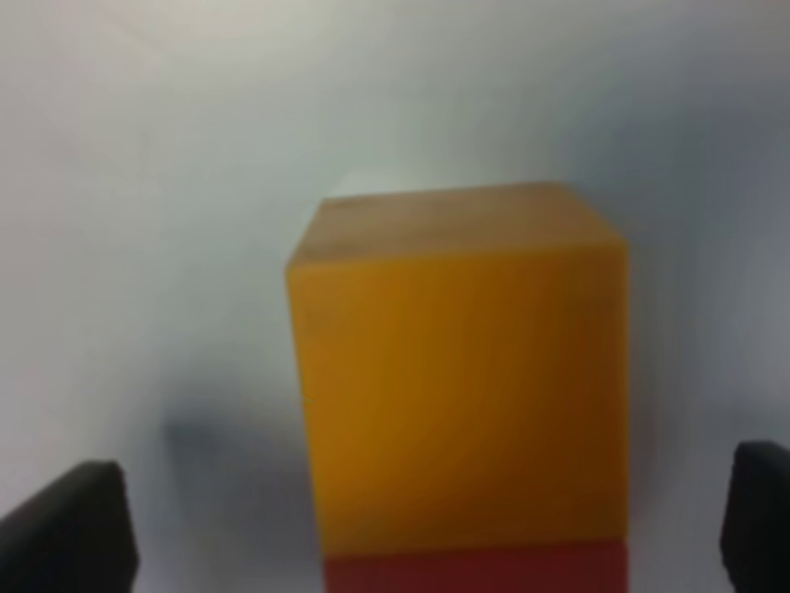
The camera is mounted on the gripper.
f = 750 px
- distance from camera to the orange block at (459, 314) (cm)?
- 9.4 centimeters.
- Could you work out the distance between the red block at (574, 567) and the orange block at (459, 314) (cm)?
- 4.1 centimeters.
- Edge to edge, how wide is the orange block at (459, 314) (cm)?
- 4.1 centimeters.
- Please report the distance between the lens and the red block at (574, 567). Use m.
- 0.105 meters.
